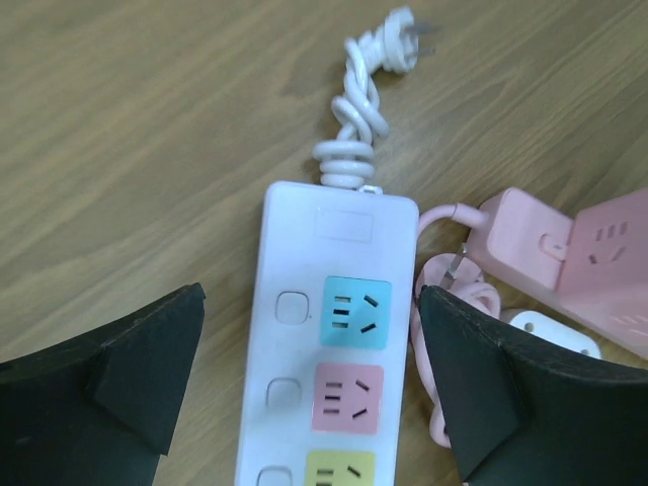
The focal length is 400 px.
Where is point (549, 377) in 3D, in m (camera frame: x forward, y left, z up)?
(0.064, -0.036, -0.021)

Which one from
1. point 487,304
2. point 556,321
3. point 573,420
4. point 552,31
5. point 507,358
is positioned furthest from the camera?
point 552,31

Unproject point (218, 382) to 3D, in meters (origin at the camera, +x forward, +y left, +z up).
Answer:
(0.212, 0.058, -0.072)

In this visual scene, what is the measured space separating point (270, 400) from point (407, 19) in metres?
0.209

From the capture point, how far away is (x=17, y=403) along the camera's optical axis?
0.061 meters

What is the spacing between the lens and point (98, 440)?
8.2 centimetres

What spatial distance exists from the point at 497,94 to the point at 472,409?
0.706 ft

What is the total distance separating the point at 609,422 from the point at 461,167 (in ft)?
0.677

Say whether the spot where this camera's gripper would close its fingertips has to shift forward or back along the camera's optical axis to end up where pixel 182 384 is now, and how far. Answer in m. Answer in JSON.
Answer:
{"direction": "back", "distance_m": 0.021}

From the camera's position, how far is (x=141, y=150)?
21.1cm

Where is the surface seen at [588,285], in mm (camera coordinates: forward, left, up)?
(191, -128, -18)

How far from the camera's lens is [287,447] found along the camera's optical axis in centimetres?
18.6

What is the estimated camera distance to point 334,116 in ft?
0.753

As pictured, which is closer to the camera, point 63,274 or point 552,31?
point 63,274

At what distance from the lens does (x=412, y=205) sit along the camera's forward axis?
0.665 feet

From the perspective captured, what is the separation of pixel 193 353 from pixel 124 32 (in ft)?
0.599

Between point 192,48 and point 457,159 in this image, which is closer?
point 192,48

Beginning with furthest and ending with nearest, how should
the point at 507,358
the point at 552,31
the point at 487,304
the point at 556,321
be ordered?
the point at 552,31, the point at 556,321, the point at 487,304, the point at 507,358

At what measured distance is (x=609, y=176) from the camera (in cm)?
25.8

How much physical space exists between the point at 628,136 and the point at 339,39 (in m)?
0.202

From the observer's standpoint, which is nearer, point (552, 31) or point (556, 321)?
point (556, 321)

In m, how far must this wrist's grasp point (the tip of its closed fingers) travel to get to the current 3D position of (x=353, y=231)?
0.056

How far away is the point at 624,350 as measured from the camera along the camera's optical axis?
0.830 feet

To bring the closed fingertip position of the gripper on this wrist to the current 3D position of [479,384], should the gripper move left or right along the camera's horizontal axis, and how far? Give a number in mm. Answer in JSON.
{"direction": "right", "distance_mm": 42}

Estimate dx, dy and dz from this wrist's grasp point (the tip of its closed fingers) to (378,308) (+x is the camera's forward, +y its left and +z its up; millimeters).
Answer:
(47, -31, -13)

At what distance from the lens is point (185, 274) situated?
21.2 cm

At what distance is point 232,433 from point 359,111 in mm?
181
